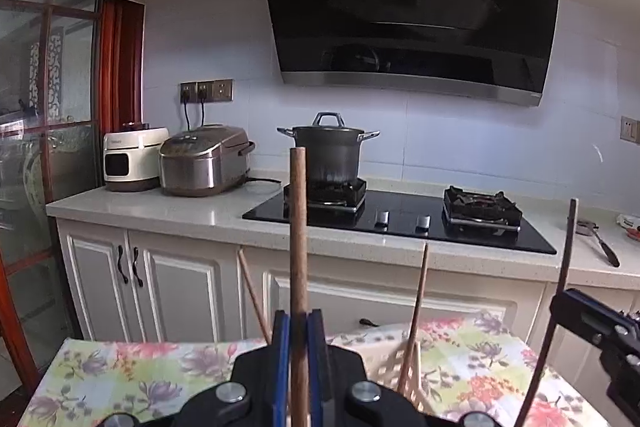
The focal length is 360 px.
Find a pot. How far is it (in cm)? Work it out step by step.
Location: (331, 147)
Edge pixels: (278, 127), (358, 163)
Size in pixels = √((358 − 278)² + (163 − 127)²) = 88 px
True size ≈ 25.3 cm
Depth = focal length × true size / size in pixels = 360 × 25.3 / 88 = 103.5 cm
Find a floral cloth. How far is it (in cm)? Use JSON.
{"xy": [475, 364], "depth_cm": 50.9}
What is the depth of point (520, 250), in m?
0.732
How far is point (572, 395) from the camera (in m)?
0.405
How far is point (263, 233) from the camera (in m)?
0.837
